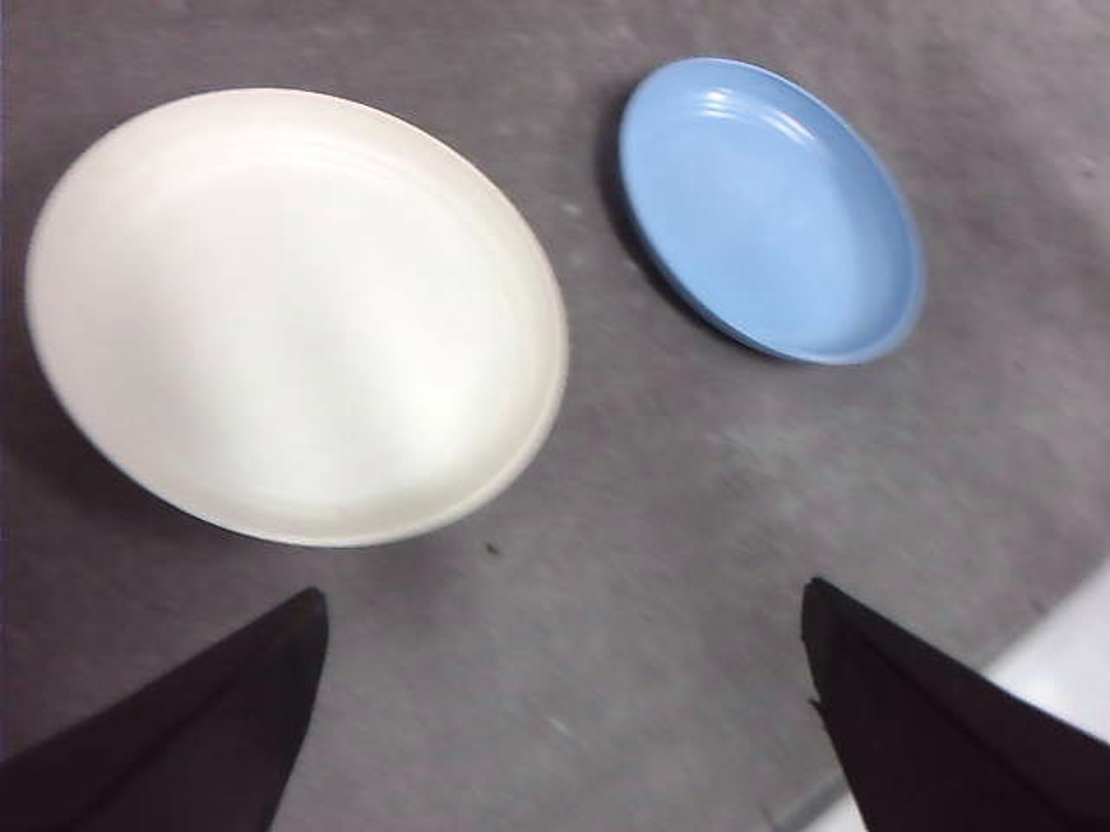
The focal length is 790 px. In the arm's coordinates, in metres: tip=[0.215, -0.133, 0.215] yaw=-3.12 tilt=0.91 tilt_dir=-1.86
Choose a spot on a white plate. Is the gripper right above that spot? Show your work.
White plate: pixel (295, 312)
Spot straight below the gripper: (378, 740)
Error right in the picture ~ -0.054 m
Error up in the picture ~ 0.165 m
Picture right, in the arm's axes = (cos(yaw), sin(yaw)) = (cos(-3.12), sin(-3.12)) = (-1.000, -0.022)
Picture up, in the arm's axes = (-sin(yaw), cos(yaw)) = (0.022, -1.000)
Move = error right * picture right + error up * picture up = -0.054 * (-1.000, -0.022) + 0.165 * (0.022, -1.000) = (0.058, -0.164) m
New position = tip + move = (0.215, -0.133) + (0.058, -0.164) = (0.273, -0.297) m
Distance to move = sqrt(0.058**2 + (-0.164)**2) = 0.174 m
Lined up (within 0.02 m)? 0.174 >= 0.02, so no
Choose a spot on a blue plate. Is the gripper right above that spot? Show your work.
Blue plate: pixel (770, 207)
Spot straight below the gripper: (378, 740)
Error right in the picture ~ 0.201 m
Error up in the picture ~ 0.306 m
Picture right, in the arm's axes = (cos(yaw), sin(yaw)) = (cos(-3.12), sin(-3.12)) = (-1.000, -0.022)
Picture up, in the arm's axes = (-sin(yaw), cos(yaw)) = (0.022, -1.000)
Move = error right * picture right + error up * picture up = 0.201 * (-1.000, -0.022) + 0.306 * (0.022, -1.000) = (-0.194, -0.310) m
New position = tip + move = (0.215, -0.133) + (-0.194, -0.310) = (0.021, -0.443) m
Distance to move = sqrt((-0.194)**2 + (-0.310)**2) = 0.366 m
Lined up (within 0.02 m)? 0.366 >= 0.02, so no
